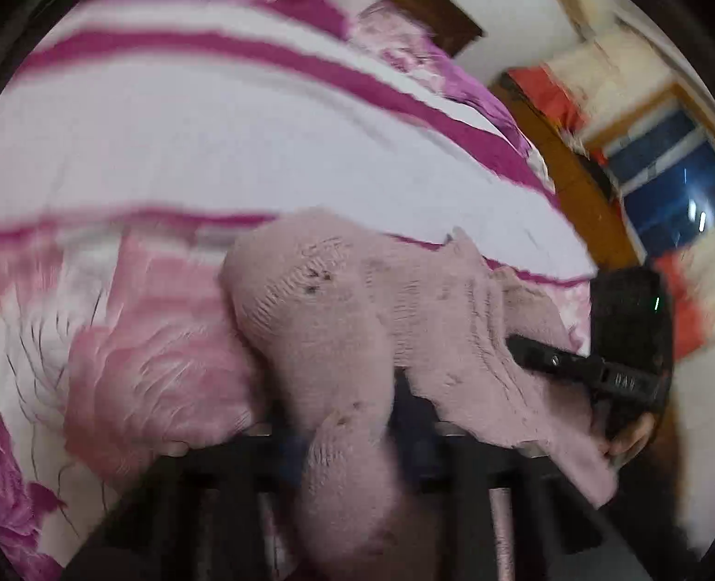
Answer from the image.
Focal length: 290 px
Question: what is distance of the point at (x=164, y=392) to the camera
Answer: It's 8.3 cm away.

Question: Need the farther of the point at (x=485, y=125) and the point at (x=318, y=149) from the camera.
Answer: My answer is the point at (x=485, y=125).

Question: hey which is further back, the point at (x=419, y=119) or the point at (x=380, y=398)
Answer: The point at (x=419, y=119) is further away.

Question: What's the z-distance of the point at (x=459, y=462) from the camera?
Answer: Somewhere near 7.0 cm.

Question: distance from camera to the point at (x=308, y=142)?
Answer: Estimated at 20.6 cm.

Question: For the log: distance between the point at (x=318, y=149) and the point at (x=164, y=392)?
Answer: Somewhere around 20.0 cm.

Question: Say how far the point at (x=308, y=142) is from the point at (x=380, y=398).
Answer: roughly 19.7 cm

